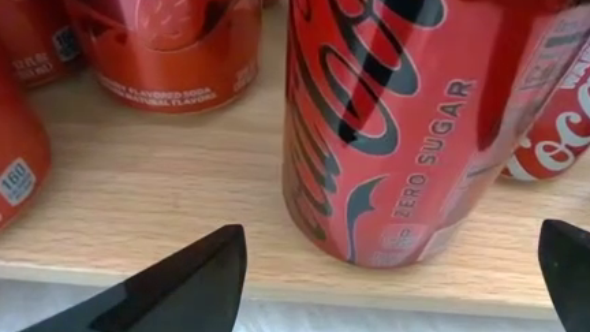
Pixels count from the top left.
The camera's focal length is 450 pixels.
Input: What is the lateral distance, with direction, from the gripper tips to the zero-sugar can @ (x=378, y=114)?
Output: 0.5 centimeters to the left
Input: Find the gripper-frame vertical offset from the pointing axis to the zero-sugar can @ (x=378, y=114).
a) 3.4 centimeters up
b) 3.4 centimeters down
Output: a
